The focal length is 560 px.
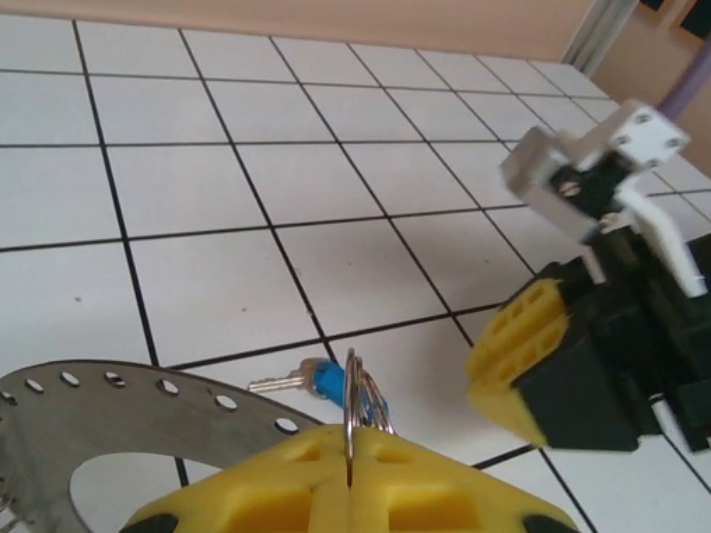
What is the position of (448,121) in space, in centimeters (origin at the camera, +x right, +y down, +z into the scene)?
(10.0, -15.6, 59.4)

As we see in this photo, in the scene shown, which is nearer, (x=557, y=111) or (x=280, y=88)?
(x=280, y=88)

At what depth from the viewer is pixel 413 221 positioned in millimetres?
451

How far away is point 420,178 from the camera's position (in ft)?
1.64

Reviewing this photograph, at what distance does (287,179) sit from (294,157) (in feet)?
0.11

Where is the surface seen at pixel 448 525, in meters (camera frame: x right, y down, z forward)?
(0.012, 0.034, 0.074)

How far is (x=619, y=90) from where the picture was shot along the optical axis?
2.816 feet

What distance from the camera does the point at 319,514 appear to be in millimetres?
65

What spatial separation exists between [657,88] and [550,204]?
0.74 metres

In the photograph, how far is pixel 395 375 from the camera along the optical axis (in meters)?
0.34

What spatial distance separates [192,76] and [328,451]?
19.35 inches

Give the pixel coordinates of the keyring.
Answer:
[325,381]

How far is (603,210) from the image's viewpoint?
0.20 m

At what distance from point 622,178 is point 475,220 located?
0.937 ft

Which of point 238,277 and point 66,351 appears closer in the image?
point 66,351

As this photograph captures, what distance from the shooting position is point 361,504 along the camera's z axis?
67 millimetres

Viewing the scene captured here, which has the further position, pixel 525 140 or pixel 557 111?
pixel 557 111

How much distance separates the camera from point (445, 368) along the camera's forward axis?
35.4cm
